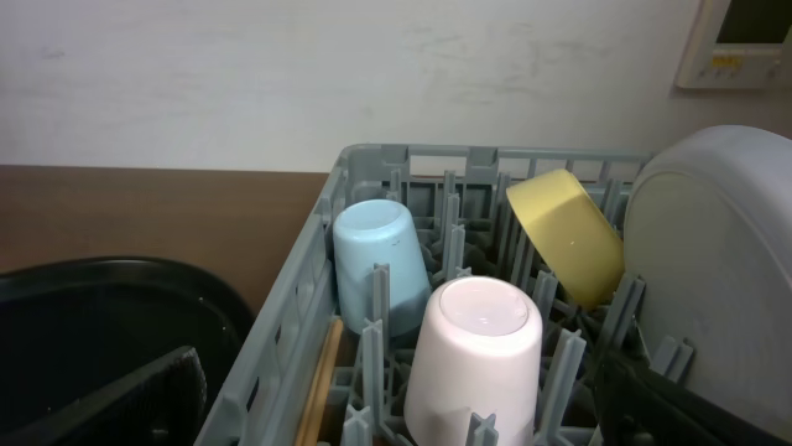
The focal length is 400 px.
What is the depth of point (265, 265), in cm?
41.5
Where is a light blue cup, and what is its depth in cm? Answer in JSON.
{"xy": [375, 237], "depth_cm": 26.8}
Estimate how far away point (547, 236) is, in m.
0.279
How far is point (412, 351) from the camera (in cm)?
29.2
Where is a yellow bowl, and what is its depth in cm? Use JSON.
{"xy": [571, 233], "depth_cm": 27.6}
